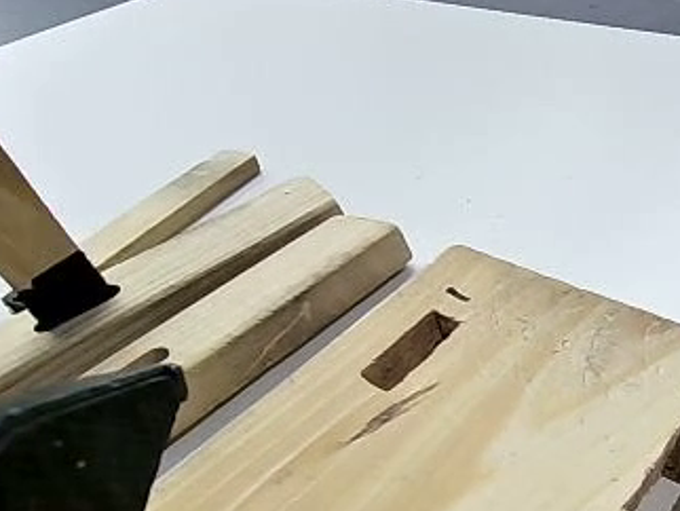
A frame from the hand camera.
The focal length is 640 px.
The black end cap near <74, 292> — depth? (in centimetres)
26.4 centimetres
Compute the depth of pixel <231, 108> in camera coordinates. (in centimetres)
47.7 centimetres
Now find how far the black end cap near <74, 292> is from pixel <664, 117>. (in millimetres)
295 millimetres
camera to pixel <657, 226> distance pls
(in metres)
0.263 metres
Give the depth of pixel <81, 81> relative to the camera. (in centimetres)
58.3 centimetres
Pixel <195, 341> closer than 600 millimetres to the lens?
yep
